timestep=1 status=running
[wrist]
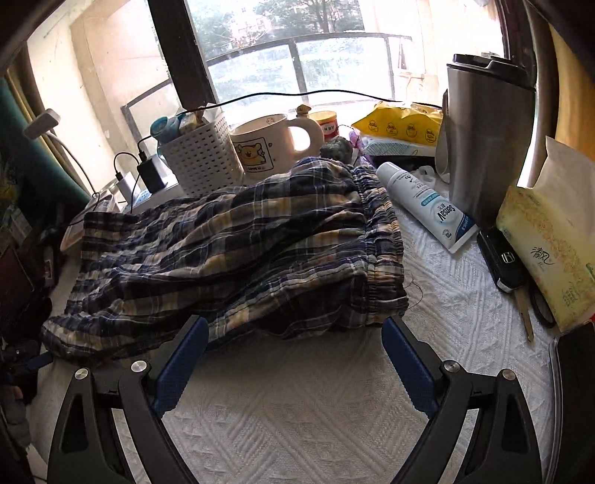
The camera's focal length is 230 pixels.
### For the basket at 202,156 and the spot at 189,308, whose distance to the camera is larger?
basket at 202,156

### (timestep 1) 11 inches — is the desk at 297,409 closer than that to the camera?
Yes

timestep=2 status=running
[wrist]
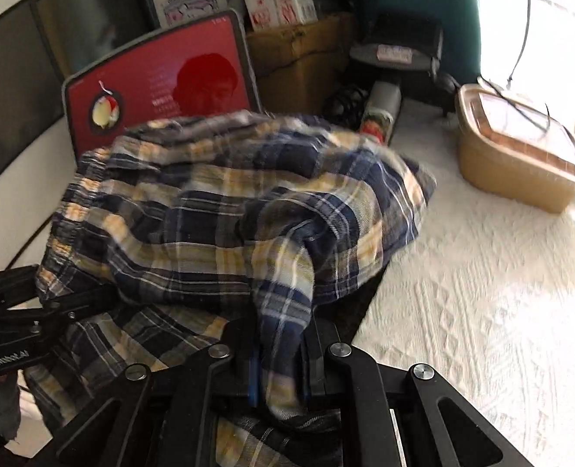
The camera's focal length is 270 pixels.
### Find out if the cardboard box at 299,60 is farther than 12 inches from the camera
No

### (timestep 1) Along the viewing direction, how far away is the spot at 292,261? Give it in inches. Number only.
5.9

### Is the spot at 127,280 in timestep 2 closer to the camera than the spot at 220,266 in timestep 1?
Yes

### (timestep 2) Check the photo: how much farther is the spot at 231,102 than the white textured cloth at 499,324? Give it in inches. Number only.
4.5

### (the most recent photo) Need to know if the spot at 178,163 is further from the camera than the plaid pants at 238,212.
Yes

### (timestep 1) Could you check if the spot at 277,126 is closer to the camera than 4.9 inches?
No

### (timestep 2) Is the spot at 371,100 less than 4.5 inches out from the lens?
No

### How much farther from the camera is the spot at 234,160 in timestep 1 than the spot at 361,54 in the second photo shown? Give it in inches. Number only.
4.9

